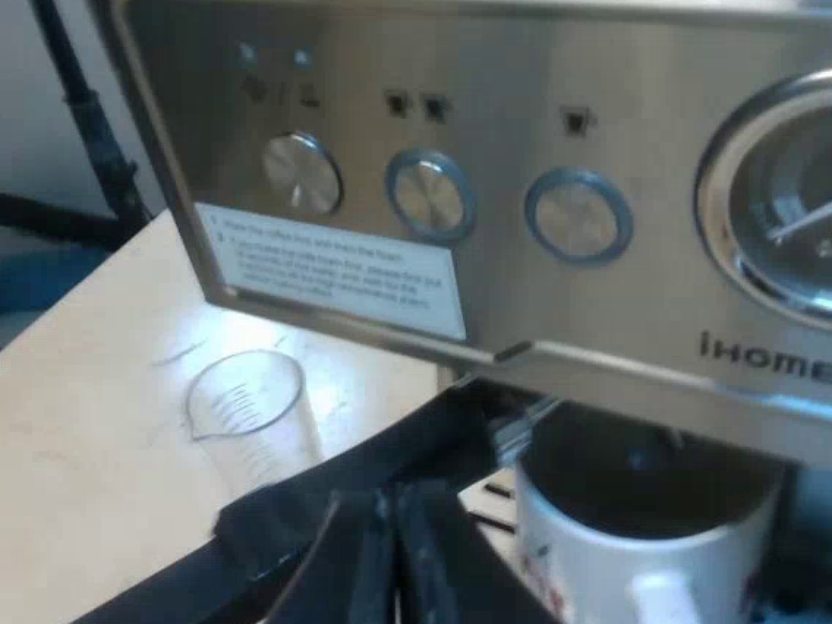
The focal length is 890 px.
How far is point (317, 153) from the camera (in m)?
0.182
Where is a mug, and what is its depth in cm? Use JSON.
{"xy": [624, 564], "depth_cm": 25.6}
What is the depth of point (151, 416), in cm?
54.6
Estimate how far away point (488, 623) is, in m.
0.079
